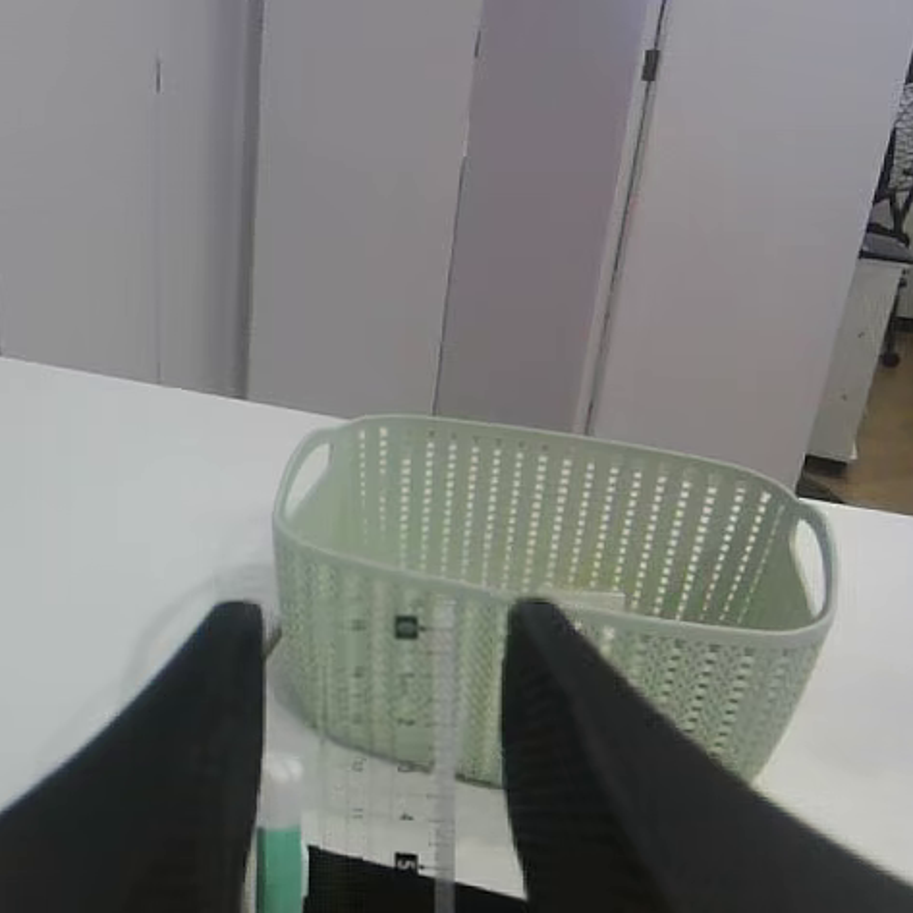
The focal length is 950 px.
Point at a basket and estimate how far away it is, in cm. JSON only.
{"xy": [549, 583], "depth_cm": 48.0}
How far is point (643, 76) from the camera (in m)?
1.446
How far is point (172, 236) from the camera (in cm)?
149.2
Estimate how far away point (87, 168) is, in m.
1.236
